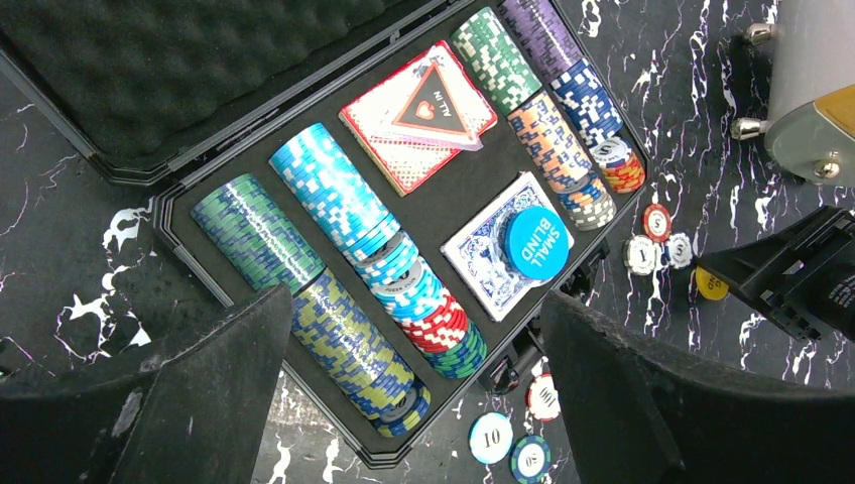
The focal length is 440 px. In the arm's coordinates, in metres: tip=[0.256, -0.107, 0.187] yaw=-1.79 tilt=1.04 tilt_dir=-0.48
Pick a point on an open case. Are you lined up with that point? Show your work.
Open case: pixel (473, 187)
Going straight down, the gripper lands at: (338, 295)
Error right in the picture ≈ 0.093 m
Error up in the picture ≈ 0.074 m
Picture right, in the arm's axes = (cos(yaw), sin(yaw)) = (cos(-1.79), sin(-1.79)) = (-0.217, -0.976)
Picture up, in the arm's axes = (-sin(yaw), cos(yaw)) = (0.976, -0.217)
Move = error right × picture right + error up × picture up = 0.093 × (-0.217, -0.976) + 0.074 × (0.976, -0.217) = (0.052, -0.107) m
Goal = tip + move = (0.256, -0.107) + (0.052, -0.107) = (0.308, -0.214) m
Length of the move = √(0.052² + (-0.107)²) = 0.119 m
Lined up (within 0.02 m)? 0.119 ≥ 0.02, so no
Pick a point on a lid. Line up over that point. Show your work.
Lid: pixel (151, 61)
Going straight down, the gripper lands at: (338, 295)
Error right in the picture ≈ -0.098 m
Error up in the picture ≈ 0.115 m
Picture right, in the arm's axes = (cos(yaw), sin(yaw)) = (cos(-1.79), sin(-1.79)) = (-0.217, -0.976)
Picture up, in the arm's axes = (-sin(yaw), cos(yaw)) = (0.976, -0.217)
Move = error right × picture right + error up × picture up = -0.098 × (-0.217, -0.976) + 0.115 × (0.976, -0.217) = (0.134, 0.071) m
Goal = tip + move = (0.256, -0.107) + (0.134, 0.071) = (0.390, -0.036) m
Length of the move = √(0.134² + 0.071²) = 0.152 m
Lined up before the move (within 0.02 m)? 0.152 ≥ 0.02, so no
